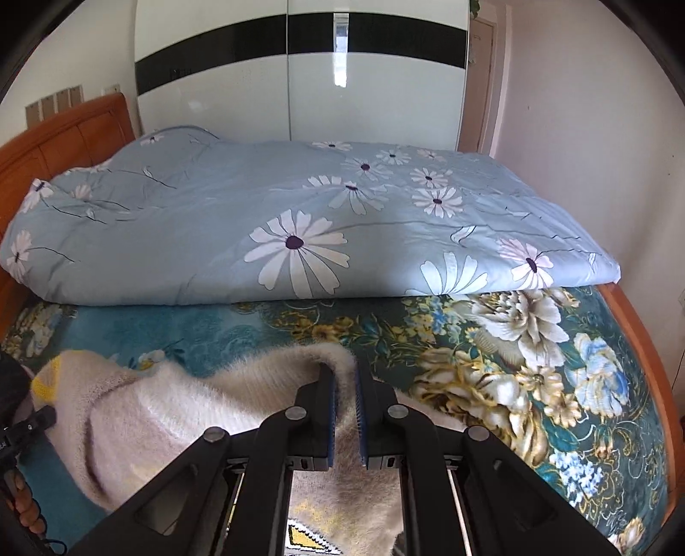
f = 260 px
Tell me the distance from the viewpoint to the spot at (402, 152). Use centimetres.
Answer: 100
Tell me the distance from the viewpoint to the spot at (241, 219). Use centimetres.
Answer: 53
Tell me the distance from the viewpoint to the spot at (340, 118). Use centimetres.
Answer: 123
Tell me the distance from the viewpoint to the spot at (498, 308). Use centimetres.
Answer: 42
Tell me the distance from the viewpoint to the spot at (262, 303). Use centimetres.
Answer: 43
Tell me the distance from the viewpoint to the spot at (303, 84). Use centimetres.
Answer: 108
What's the range from the camera to the spot at (552, 206)? Use centimetres.
Answer: 58
